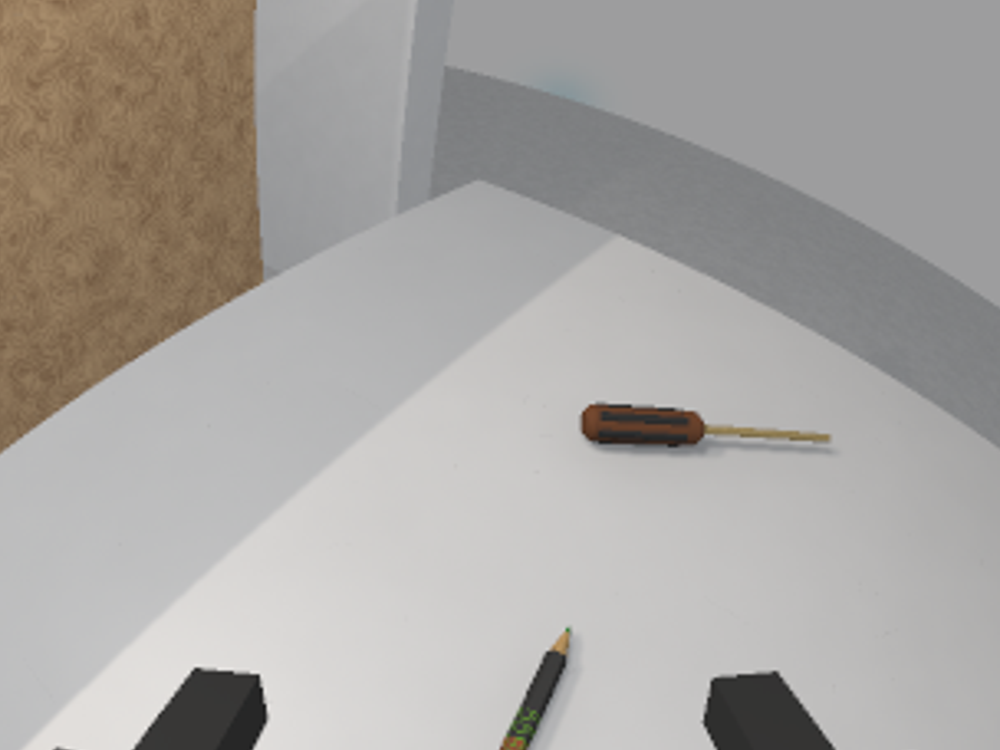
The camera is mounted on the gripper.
Would moving the gripper 10 inches in its pointing direction leave it still before the screwdriver seen at (666, 425)? -> No
Would moving the gripper 1 inch in its pointing direction leave it still before the point at (360, 712)? -> Yes
Would moving the gripper 10 inches in its pointing direction leave it still before the point at (827, 504)? -> No
Would moving the gripper 2.8 inches in its pointing direction leave it still before the point at (314, 472)? -> Yes
Across and up/down, how far is the screwdriver seen at (666, 425) from where the TCP is pointing? Reply in plain English. -> 2.9 inches to the right and 1.0 inches up to line up with the screwdriver seen at (666, 425).
Looking at the image, is the point at (314, 472) situated on the gripper's left or right? Reply in plain English. -> Hmm, left.
In the image from the wrist camera, what shift lines the gripper up on the point at (360, 712)? Reply in plain English. -> The move is 1.5 inches to the left and 1.6 inches down.
Which direction, left or right, aligns the end effector with the point at (827, 504)? Reply in plain English. -> It's right for the point at (827, 504).
